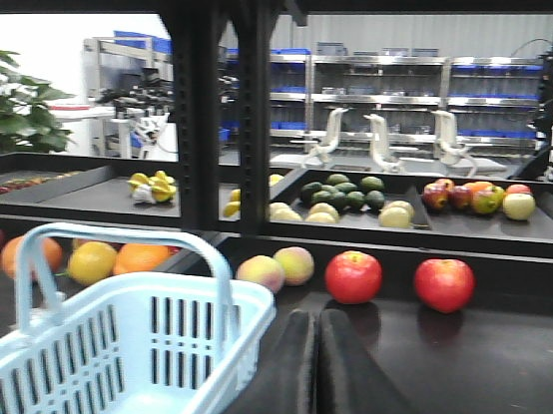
fingertips to the handle: 37.6 centimetres
